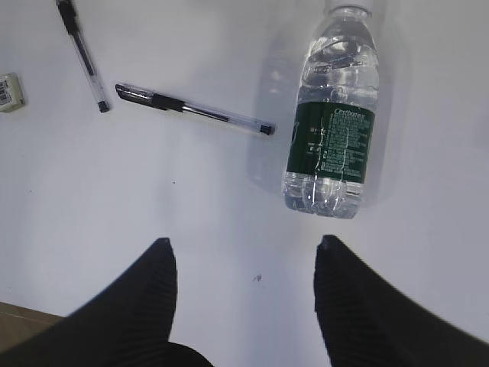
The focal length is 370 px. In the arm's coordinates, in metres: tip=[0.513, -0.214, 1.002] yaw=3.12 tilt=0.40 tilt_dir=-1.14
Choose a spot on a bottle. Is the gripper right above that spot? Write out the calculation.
Bottle: at (323, 181)
Going straight down, the gripper lands at: (282, 182)
Error right in the picture ≈ 0.033 m
Error up in the picture ≈ 0.007 m
Picture right, in the arm's axes = (cos(yaw), sin(yaw)) = (cos(3.12), sin(3.12)) = (-1.000, 0.022)
Picture up, in the arm's axes = (-sin(yaw), cos(yaw)) = (-0.022, -1.000)
Move = error right · picture right + error up · picture up = 0.033 · (-1.000, 0.022) + 0.007 · (-0.022, -1.000) = (-0.033, -0.006) m
New position = tip + move = (0.513, -0.214) + (-0.033, -0.006) = (0.480, -0.220) m
Length of the move = √((-0.033)² + (-0.006)²) = 0.034 m
Lined up (within 0.02 m)? 0.034 ≥ 0.02, so no
